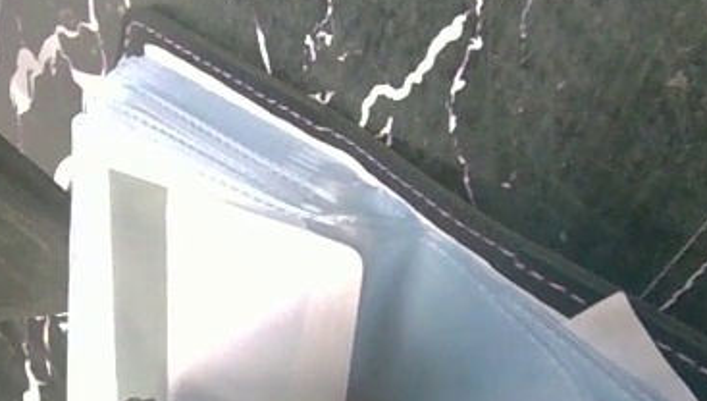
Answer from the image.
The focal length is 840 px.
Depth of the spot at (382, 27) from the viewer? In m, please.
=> That's 0.135 m.
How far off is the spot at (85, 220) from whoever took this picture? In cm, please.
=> The depth is 14.8 cm.
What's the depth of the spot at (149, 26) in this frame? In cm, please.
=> 17.6 cm, roughly.
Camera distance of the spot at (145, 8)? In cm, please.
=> 17.5 cm from the camera.
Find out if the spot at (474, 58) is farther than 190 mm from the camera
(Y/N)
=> N
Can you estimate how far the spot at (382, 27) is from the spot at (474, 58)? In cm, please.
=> I get 1.8 cm.
